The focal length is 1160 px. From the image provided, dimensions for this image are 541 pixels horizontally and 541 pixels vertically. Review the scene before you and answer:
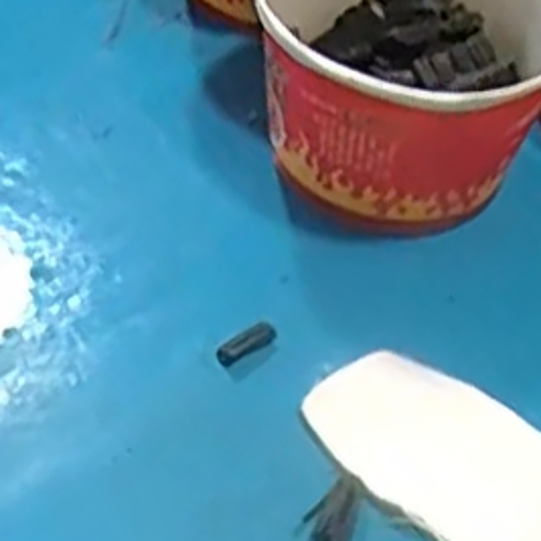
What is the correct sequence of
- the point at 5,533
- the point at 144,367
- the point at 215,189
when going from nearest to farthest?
the point at 5,533 < the point at 144,367 < the point at 215,189

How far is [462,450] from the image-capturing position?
38.7cm

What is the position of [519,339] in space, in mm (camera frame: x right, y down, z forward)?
(91, 25, 429)

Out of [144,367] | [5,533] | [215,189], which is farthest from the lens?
[215,189]

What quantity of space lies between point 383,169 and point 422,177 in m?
0.01

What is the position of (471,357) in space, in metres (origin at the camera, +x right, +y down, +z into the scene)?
(0.072, 0.031, 0.421)

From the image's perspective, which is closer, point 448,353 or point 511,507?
point 511,507

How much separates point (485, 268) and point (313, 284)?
6.9cm

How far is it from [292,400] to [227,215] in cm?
8.7

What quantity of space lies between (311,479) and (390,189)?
0.11 metres

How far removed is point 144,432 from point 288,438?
48mm

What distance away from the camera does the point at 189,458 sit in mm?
384

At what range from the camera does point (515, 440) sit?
0.39 metres

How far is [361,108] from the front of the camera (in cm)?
39.7

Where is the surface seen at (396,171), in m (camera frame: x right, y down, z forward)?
(0.045, -0.036, 0.418)

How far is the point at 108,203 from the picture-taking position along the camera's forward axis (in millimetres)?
446

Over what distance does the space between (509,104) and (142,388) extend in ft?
0.52

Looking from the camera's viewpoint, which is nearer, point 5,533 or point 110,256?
point 5,533

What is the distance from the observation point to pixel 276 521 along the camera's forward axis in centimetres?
37.2

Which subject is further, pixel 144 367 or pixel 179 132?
pixel 179 132

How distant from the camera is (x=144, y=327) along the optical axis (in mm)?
409

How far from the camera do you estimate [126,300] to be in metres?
0.41

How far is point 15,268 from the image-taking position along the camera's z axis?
0.42 meters
